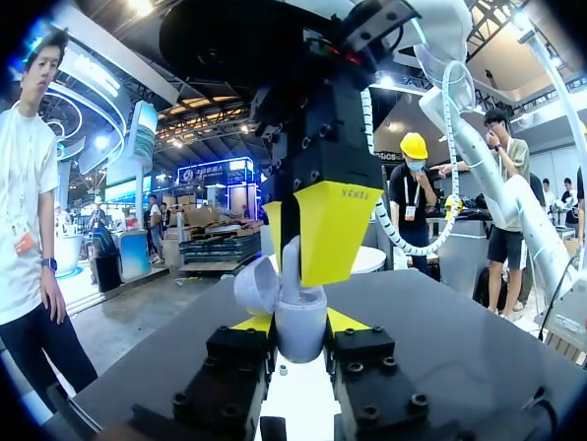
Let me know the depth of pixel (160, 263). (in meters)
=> 3.26 m.
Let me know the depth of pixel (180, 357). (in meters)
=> 0.22 m.
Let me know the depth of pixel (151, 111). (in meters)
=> 2.52 m.
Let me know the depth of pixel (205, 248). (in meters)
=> 2.88 m.
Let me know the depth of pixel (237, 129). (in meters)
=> 5.57 m.
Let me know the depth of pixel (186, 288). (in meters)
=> 2.38 m.
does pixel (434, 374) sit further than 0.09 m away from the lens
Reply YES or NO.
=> YES.
